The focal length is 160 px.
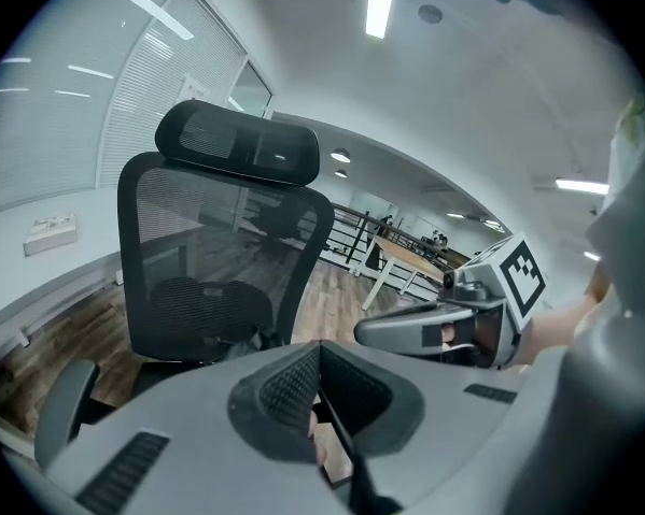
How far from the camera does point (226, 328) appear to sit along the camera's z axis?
0.350 metres

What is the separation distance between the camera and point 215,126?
0.257 metres

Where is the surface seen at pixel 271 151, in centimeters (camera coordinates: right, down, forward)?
(-11.1, -24.0, 31.6)

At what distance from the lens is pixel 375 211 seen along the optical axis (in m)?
4.608

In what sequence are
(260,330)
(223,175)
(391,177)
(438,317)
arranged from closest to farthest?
(438,317) → (223,175) → (260,330) → (391,177)

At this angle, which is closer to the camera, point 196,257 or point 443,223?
point 196,257

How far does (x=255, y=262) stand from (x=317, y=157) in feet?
0.909

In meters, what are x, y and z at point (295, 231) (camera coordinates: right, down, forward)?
(-0.066, -0.064, 0.391)

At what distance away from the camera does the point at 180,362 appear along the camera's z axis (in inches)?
12.49

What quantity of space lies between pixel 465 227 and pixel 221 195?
228.76 inches

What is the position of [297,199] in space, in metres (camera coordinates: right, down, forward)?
(-0.059, -0.140, 0.373)

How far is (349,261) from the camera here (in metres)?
2.672

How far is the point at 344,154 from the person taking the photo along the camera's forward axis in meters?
3.254

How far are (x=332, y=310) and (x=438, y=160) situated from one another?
2641mm

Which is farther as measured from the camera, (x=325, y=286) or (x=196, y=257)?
(x=325, y=286)

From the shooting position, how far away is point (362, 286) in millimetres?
2349

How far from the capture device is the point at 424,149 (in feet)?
6.360

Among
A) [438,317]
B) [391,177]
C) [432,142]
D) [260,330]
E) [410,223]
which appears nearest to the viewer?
[438,317]

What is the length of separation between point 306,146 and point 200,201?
26.0 cm

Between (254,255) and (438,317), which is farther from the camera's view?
(254,255)

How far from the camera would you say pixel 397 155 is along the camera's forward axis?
2.156 m

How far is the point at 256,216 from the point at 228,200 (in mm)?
72

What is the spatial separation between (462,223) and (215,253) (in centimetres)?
597.5
